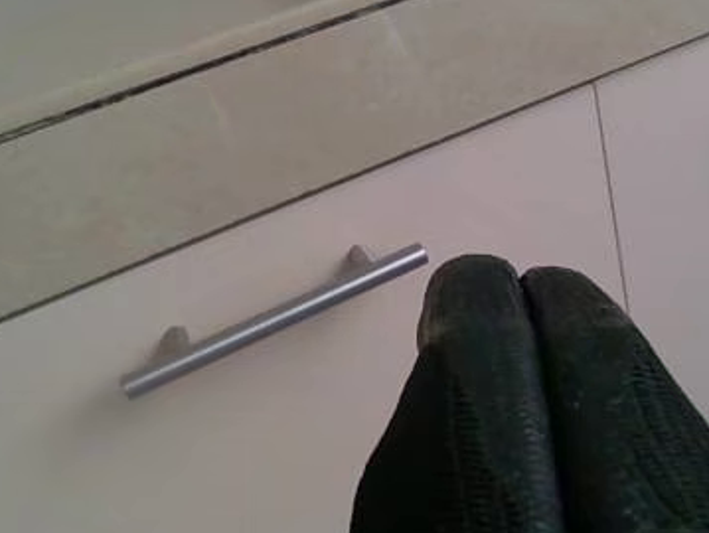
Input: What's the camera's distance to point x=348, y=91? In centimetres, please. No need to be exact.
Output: 35 cm
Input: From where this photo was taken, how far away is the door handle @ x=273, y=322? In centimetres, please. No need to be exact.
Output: 37 cm
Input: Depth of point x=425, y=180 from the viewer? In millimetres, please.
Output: 391 mm
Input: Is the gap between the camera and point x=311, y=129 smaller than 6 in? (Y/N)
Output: N
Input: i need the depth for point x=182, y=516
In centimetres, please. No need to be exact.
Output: 43 cm
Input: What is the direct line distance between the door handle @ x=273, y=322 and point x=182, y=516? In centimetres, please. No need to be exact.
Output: 13 cm
